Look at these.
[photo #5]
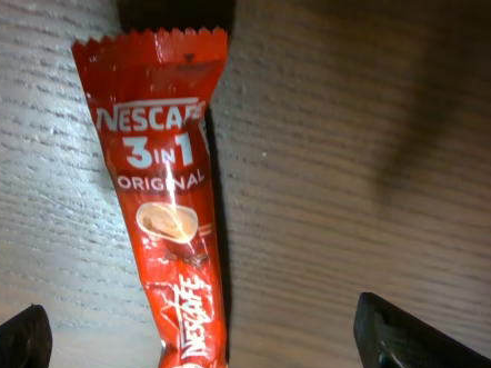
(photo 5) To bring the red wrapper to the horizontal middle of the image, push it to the right.
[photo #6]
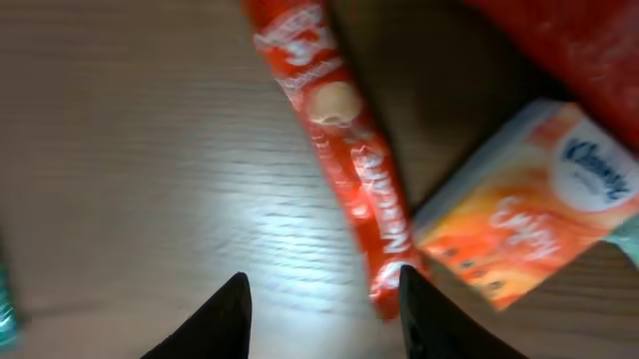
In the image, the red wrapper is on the right.
